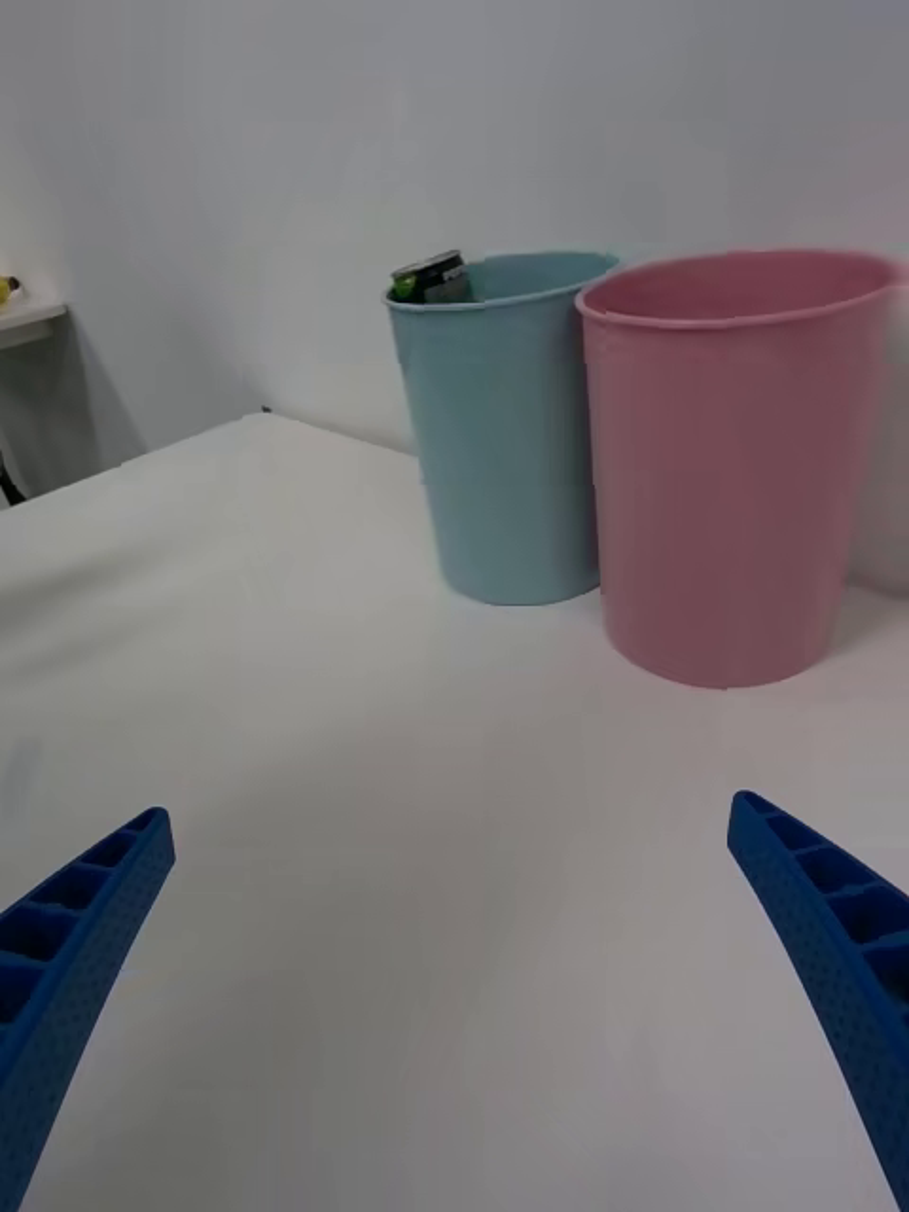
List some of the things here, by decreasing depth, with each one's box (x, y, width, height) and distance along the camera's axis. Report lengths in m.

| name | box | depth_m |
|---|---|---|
| black and green object | [388, 250, 85, 55] | 0.510 |
| light blue plastic bin | [386, 252, 231, 352] | 0.467 |
| pink plastic bin | [578, 250, 320, 437] | 0.354 |

